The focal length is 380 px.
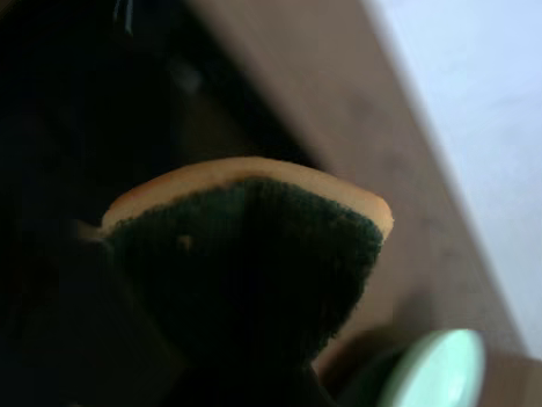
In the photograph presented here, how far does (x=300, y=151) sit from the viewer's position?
0.291 metres

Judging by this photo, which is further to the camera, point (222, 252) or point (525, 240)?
point (525, 240)

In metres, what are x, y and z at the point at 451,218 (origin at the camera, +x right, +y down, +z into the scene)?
(0.255, 0.021, 0.551)

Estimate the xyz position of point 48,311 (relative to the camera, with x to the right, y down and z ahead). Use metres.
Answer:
(-0.099, 0.048, 0.160)

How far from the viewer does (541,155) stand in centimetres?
43.5

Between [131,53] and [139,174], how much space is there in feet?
0.199

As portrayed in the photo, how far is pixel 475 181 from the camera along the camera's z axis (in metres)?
0.519

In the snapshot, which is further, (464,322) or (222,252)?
(464,322)

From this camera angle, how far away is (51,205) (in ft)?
0.524

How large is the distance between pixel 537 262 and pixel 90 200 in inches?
27.90

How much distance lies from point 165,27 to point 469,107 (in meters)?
0.344

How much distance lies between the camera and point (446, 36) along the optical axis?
1.159 feet

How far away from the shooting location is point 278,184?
6.8 cm

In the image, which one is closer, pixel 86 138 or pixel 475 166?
pixel 86 138

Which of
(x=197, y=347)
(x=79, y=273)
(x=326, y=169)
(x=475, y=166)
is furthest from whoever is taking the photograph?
(x=475, y=166)

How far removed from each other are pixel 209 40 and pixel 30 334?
0.180 m

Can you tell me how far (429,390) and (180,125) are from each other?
0.425 metres

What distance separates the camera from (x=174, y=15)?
0.662ft

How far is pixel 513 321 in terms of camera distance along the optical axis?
89.7 cm

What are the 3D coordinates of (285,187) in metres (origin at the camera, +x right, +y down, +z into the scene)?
(0.002, -0.003, 0.068)

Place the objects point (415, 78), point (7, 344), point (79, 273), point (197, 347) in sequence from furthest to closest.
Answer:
point (415, 78) → point (79, 273) → point (7, 344) → point (197, 347)

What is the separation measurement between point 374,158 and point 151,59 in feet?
0.819

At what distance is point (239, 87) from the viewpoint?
0.240 m
